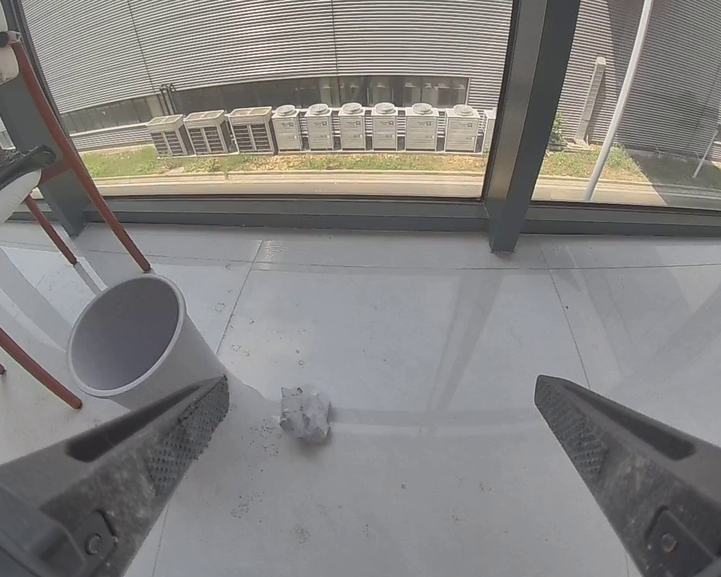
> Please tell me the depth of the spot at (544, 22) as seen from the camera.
0.260 m.
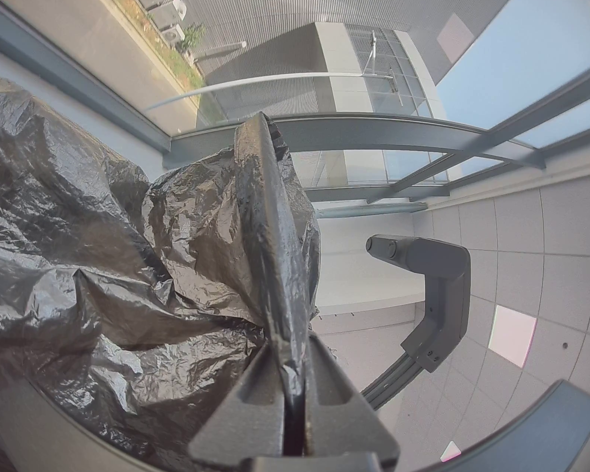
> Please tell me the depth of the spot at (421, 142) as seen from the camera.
0.838 m.
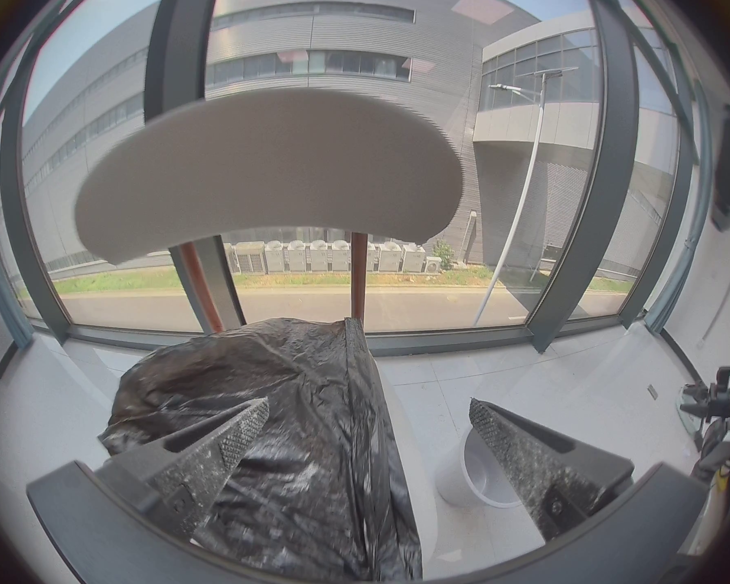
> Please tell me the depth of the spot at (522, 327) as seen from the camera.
0.930 m.
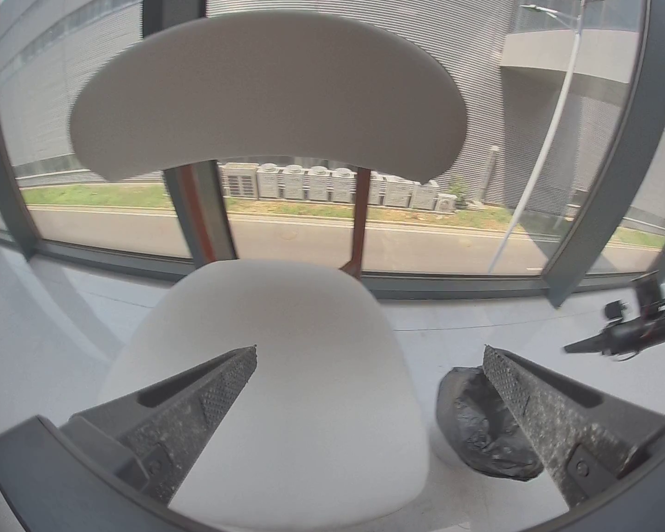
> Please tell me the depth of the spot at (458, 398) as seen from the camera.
0.419 m.
